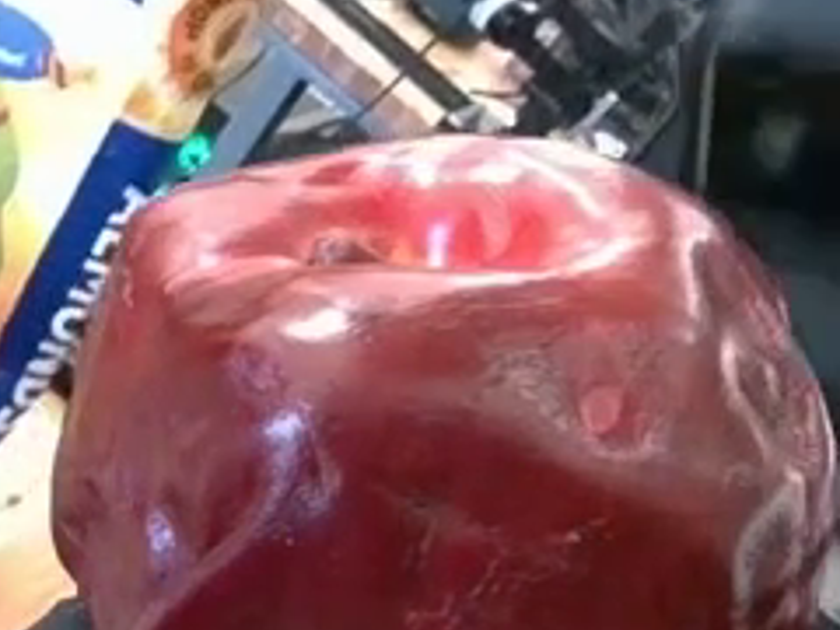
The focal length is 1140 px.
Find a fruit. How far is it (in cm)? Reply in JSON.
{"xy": [449, 453], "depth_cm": 7.7}
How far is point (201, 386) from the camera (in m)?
0.08
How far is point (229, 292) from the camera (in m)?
0.09
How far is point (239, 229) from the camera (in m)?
0.09
